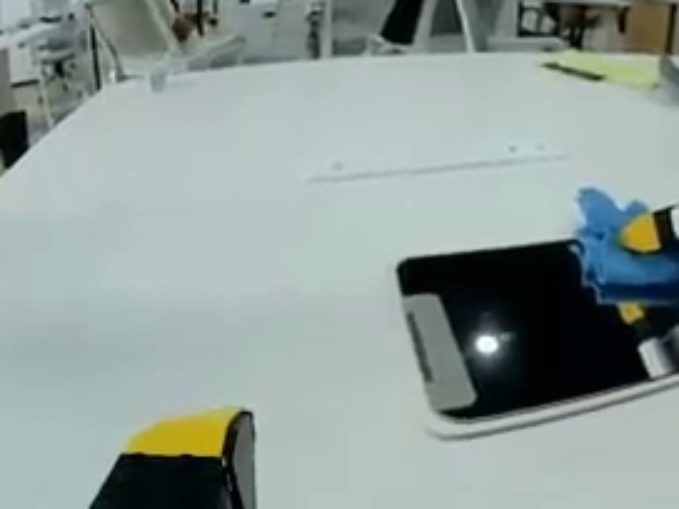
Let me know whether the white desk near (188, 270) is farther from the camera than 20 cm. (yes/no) yes
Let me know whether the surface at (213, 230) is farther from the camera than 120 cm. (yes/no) no
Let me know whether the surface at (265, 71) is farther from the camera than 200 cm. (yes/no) no
